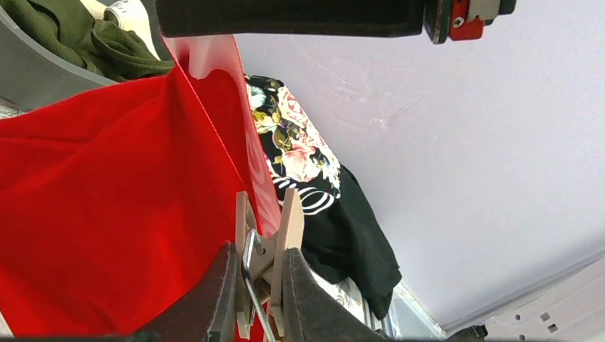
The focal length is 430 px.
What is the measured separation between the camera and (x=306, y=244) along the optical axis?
20.68 inches

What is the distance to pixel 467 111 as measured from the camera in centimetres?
66.2

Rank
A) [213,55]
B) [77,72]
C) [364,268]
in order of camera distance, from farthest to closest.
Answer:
[364,268] > [77,72] > [213,55]

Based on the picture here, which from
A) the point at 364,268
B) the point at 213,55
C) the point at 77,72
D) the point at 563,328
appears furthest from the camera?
the point at 364,268

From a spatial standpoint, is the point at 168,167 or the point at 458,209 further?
the point at 458,209

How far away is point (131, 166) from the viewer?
19.2cm

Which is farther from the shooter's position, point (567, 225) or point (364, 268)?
point (567, 225)

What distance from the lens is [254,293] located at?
13.0cm

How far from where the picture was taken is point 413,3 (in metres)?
0.12

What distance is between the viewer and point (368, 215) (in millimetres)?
666

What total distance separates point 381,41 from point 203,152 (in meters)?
0.49

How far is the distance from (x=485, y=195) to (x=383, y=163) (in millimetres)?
175

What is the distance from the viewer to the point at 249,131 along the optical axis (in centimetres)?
18.3

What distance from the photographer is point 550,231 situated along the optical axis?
739 millimetres

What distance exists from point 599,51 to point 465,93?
0.562 ft

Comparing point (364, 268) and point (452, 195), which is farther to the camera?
point (452, 195)

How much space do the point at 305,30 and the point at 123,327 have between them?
0.16m

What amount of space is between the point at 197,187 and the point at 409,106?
1.716 feet

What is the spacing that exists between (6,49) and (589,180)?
770 millimetres

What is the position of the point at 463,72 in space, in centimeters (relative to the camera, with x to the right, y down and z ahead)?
(22.7, -13.9, 63.8)

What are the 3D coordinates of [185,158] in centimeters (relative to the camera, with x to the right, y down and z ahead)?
(-5.3, -0.5, 19.0)

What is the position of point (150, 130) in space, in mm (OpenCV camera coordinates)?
(-68, -18, 189)

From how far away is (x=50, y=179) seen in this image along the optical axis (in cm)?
18.8
